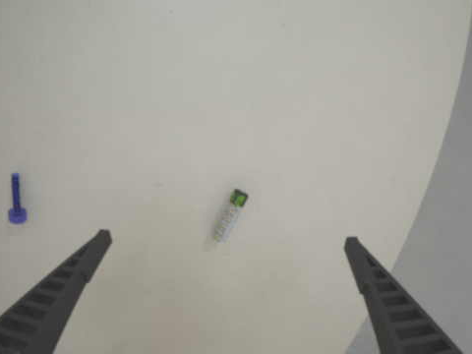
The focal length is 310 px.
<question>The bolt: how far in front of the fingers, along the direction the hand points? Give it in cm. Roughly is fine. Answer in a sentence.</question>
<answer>In the gripper's forward direction, the gap from the tips to the bolt measures 8 centimeters.</answer>
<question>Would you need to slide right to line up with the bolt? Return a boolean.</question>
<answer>false</answer>
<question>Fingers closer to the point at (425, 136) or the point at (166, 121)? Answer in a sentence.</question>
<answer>Of the point at (166, 121) and the point at (425, 136), the one closer to the gripper's fingertips is the point at (166, 121).</answer>
